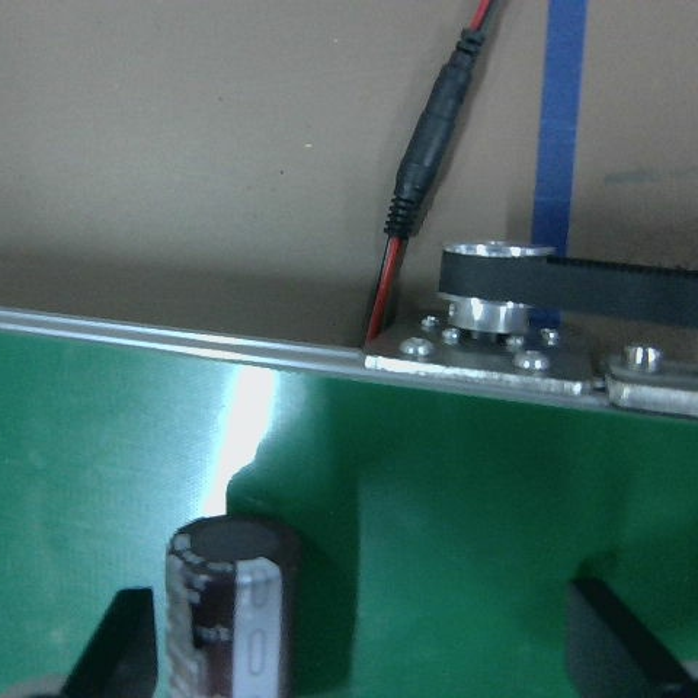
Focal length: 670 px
Operator: left/right distance from the fingertips to the capacitor
Robot: Left by 27 mm
Operator: In the picture from the camera on the wrist, what's the up/down difference between the capacitor and the gripper's direction line?
Robot: Up by 17 mm
Operator: How far back from the lens is the capacitor?
Robot: 137 mm
